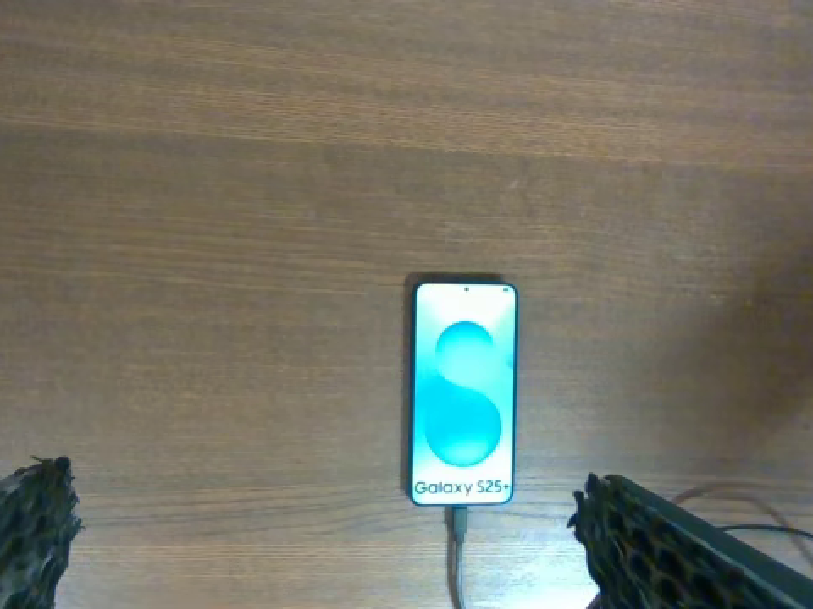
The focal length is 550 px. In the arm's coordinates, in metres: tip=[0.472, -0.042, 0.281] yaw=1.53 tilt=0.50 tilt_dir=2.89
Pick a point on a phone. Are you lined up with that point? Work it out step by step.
Phone: pixel (463, 420)
Spot straight below the gripper: (289, 369)
Gap right in the image: about 0.123 m
Gap up in the image: about -0.035 m
Image right, in the arm's axes = (cos(yaw), sin(yaw)) = (cos(1.53), sin(1.53)) = (0.041, 0.999)
Image up, in the arm's axes = (-sin(yaw), cos(yaw)) = (-0.999, 0.041)
Move = gap right * image right + gap up * image up = 0.123 * (0.041, 0.999) + (-0.035) * (-0.999, 0.041) = (0.040, 0.121) m
Target = tip + move = (0.472, -0.042) + (0.040, 0.121) = (0.512, 0.079) m
Distance to move = sqrt(0.040^2 + 0.121^2) = 0.127 m
Lined up (within 0.02 m)? 0.127 >= 0.02, so no
